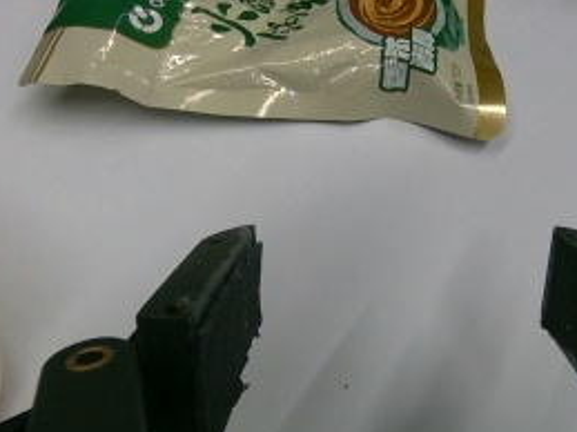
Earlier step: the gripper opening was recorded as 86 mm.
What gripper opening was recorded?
The recorded gripper opening was 86 mm.
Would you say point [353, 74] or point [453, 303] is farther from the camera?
Point [353, 74].
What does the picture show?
The picture shows an open dark gripper over a white surface, with a shiny printed food package lying ahead of it.
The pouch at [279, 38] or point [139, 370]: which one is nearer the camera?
Point [139, 370].
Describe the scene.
A shiny beige and green food package with gold edging lies on a plain white surface, partly cut off by the top of the photo. Two dark gripper jaws reach in from the lower left and the right edge, with empty space between them.
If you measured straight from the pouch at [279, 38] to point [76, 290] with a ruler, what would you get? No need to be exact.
0.12 metres.
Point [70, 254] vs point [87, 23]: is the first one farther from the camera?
No.
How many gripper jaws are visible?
Two gripper jaws are visible.
